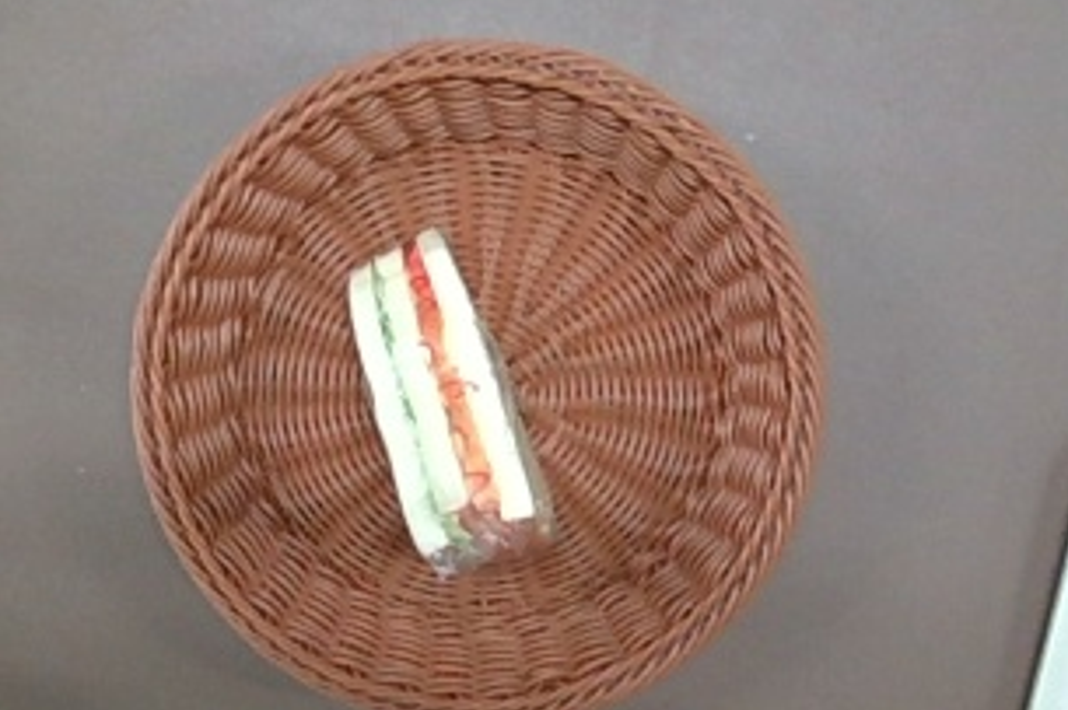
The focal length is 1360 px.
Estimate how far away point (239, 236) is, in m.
0.580
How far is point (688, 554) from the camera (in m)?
0.615
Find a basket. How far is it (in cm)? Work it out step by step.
Pixel: (695, 215)
Opposite edges: (131, 384), (824, 384)
Apparent size = 824 − 131 = 693 px
Actual size ≈ 29.2 cm
Distance from the camera = focal length × actual size / apparent size = 1360 × 29.2 / 693 = 57.3 cm
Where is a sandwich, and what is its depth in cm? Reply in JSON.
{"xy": [439, 403], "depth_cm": 53.6}
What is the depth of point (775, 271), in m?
0.562
